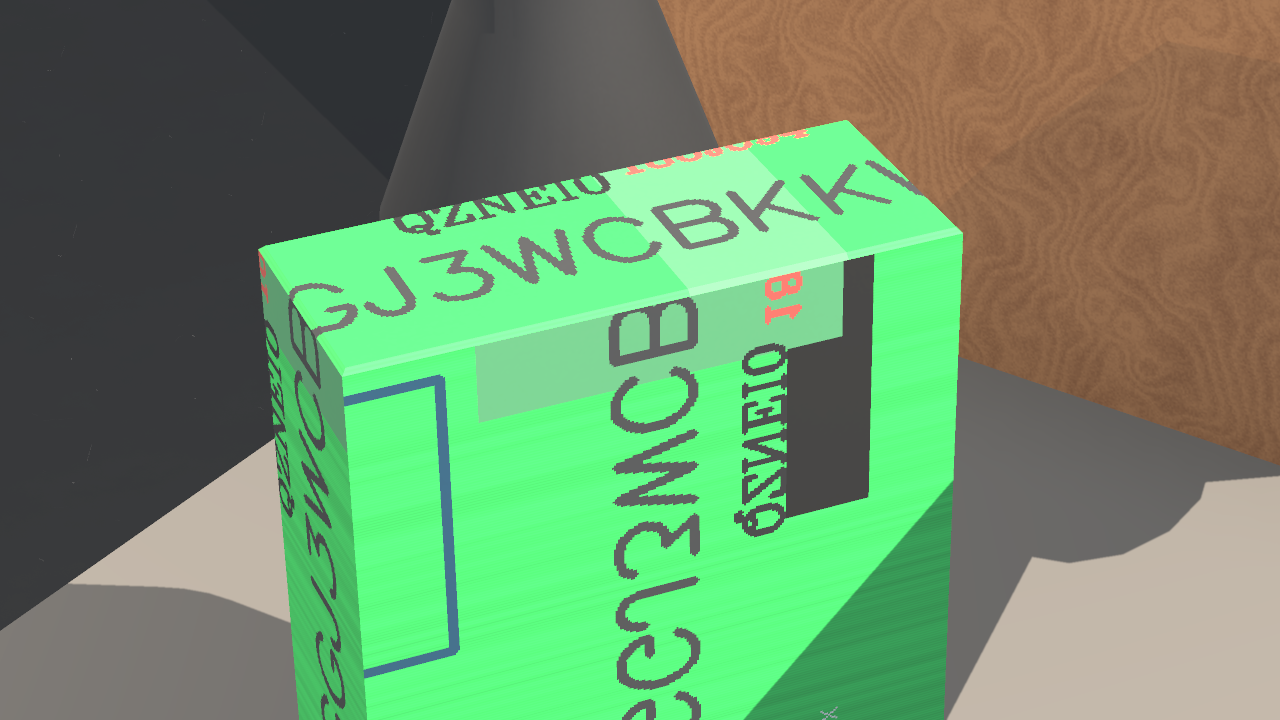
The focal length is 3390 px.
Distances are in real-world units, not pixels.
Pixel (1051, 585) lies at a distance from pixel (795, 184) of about 239 millimetres.
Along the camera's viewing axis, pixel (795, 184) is 486 millimetres out.
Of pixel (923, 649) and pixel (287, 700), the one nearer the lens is pixel (923, 649).
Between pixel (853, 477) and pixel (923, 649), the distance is 37 millimetres.
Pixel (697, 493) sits 479 millimetres from the camera.
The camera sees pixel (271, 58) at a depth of 2505 millimetres.
